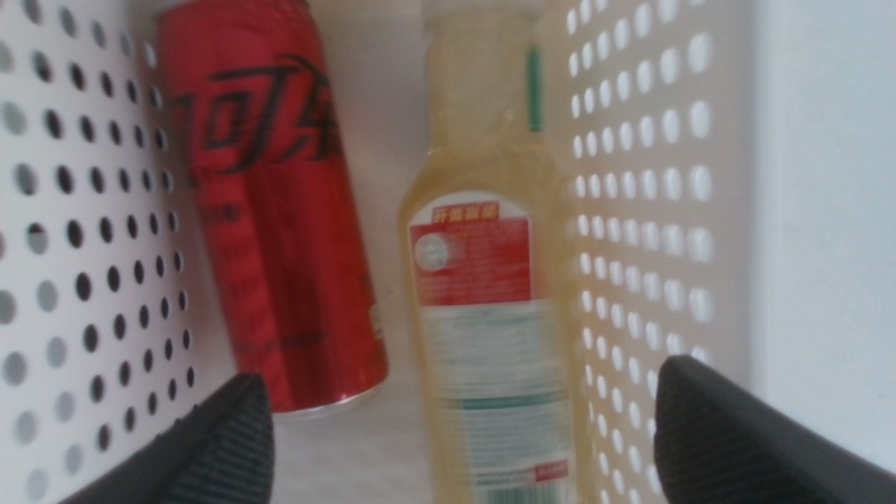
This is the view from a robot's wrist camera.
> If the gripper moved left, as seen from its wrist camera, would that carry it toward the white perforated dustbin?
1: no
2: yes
1
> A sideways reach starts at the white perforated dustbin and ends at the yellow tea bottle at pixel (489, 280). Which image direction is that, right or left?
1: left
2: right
1
